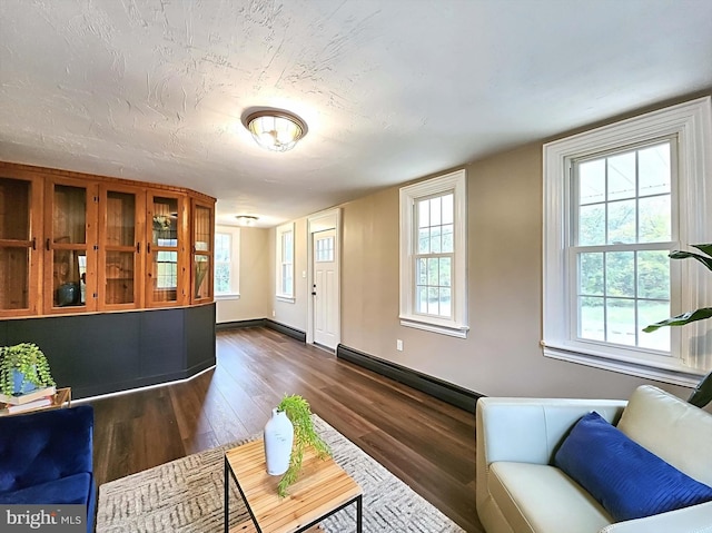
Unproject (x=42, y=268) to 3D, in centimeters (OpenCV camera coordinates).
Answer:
(-308, 2, 306)

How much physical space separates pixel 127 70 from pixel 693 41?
8.79ft

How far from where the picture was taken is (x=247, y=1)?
1.18 metres

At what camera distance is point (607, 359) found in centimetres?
211

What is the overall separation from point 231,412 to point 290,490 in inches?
75.3

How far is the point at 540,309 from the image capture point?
2455 millimetres

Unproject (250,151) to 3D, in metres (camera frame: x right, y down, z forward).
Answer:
(-0.90, -0.98, 2.66)

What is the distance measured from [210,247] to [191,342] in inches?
51.0

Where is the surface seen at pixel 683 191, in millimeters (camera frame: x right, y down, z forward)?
(1927, -438, 1826)

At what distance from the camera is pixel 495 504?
1.40 meters

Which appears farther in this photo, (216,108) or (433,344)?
(433,344)

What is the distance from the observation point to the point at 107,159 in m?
2.83

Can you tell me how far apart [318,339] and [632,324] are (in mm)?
4265

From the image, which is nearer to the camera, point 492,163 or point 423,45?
point 423,45

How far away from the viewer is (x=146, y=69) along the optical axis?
1568 mm

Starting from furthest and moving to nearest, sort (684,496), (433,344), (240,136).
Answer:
(433,344) > (240,136) > (684,496)

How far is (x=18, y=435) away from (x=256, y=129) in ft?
6.53

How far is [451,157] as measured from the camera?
111 inches

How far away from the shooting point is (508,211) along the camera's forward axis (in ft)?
8.75

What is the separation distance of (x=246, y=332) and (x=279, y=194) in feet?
11.7

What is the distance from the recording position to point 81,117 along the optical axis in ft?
6.71

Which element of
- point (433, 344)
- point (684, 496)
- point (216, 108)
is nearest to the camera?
point (684, 496)

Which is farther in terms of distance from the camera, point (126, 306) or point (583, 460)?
point (126, 306)
